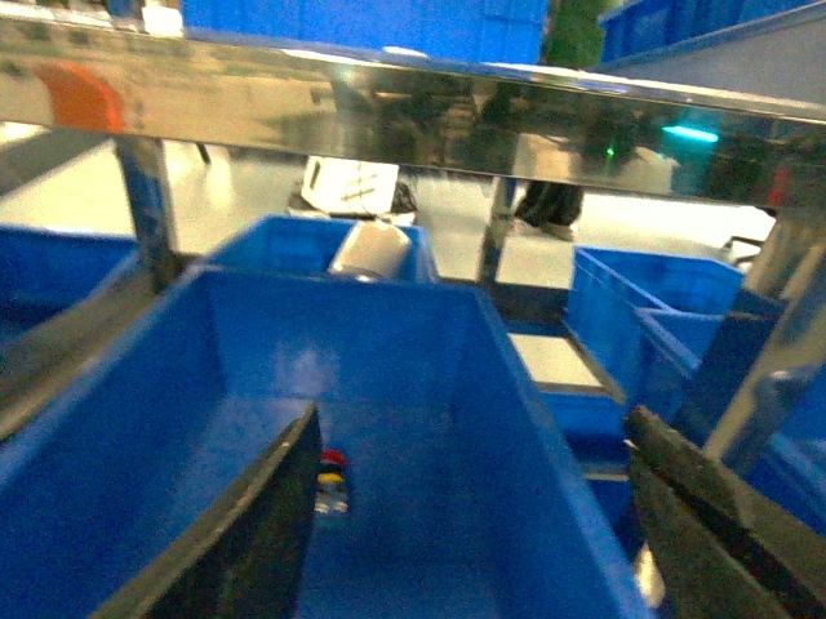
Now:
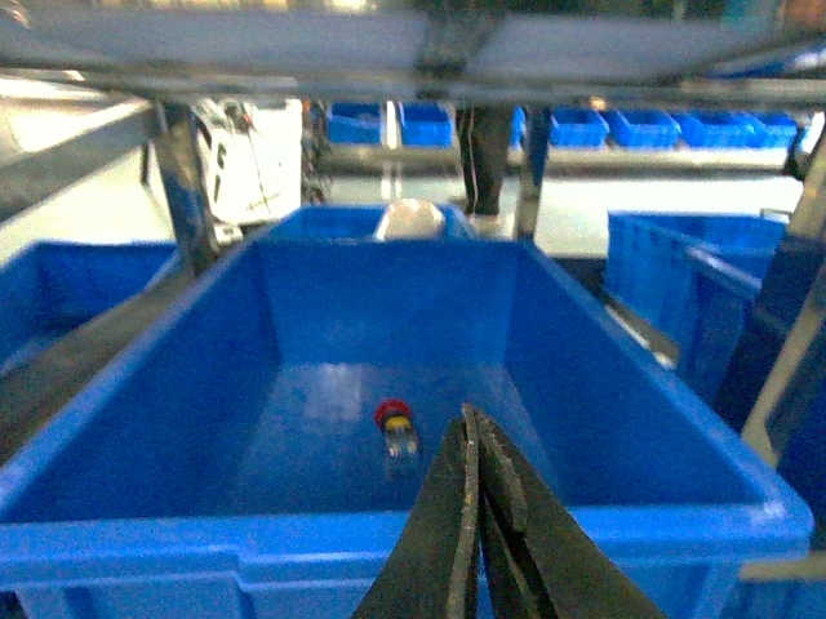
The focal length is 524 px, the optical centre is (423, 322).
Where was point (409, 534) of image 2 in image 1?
on the gripper
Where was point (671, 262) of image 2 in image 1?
[626, 309]
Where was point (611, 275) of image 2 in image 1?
[572, 309]
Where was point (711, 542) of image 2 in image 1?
out of view
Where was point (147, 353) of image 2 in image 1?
[56, 422]
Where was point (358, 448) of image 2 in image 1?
hidden
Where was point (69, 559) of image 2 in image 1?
out of view
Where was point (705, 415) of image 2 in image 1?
[604, 540]
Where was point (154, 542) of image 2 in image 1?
out of view
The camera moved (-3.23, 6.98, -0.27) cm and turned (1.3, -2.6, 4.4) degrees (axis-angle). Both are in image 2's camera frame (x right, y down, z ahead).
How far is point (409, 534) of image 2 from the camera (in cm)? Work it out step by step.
In image 1: it moves with the camera, so can't triangulate
Depth ≈ 7.0 cm
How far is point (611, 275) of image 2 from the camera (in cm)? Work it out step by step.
In image 1: (572, 309)
Lens distortion: small
Without the rotation = (572, 309) rotated by (-1.3, 2.6, -4.4) degrees = (597, 308)
Parallax in y = 308 − 275 = 33 px
Pixels from centre = 308 − 322 = -14 px
Depth = (focal length × move down − pixels from centre × move ahead) ÷ parallax = (524 × 6.98 − (-14) × (-0.27)) ÷ 33 = (3657.52 − 3.78) ÷ 33 = 3653.74 ÷ 33 = 110.7 cm
